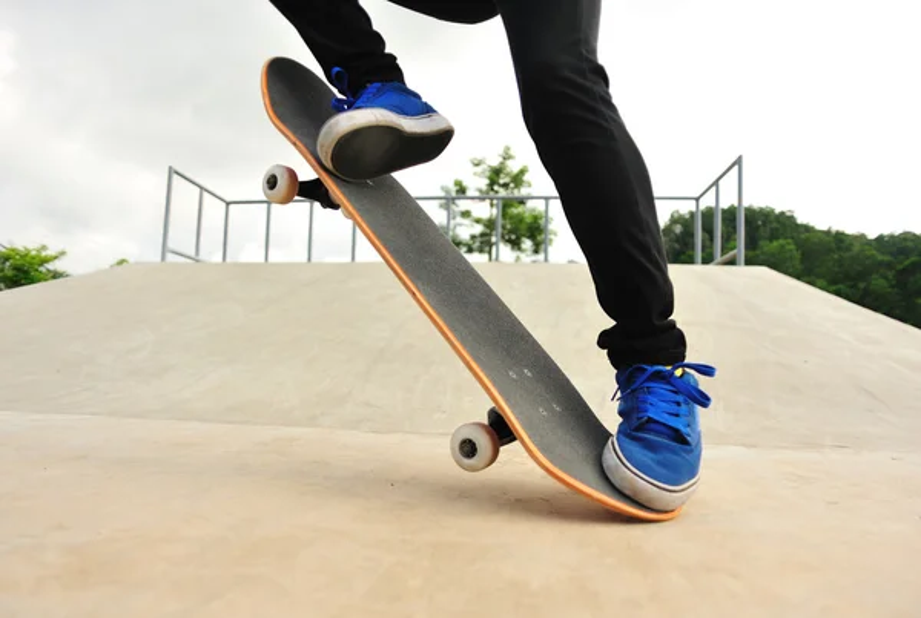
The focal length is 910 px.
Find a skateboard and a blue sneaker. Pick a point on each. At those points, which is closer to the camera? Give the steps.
Skateboard: pixel (452, 305), depth ~ 121.1 cm
Blue sneaker: pixel (657, 434), depth ~ 105.9 cm
Comparison: 105.9 < 121.1
Answer: blue sneaker
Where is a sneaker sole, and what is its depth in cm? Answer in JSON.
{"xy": [381, 143], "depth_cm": 127.2}
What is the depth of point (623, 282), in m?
1.08
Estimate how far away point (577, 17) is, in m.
1.09
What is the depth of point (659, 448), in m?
1.05
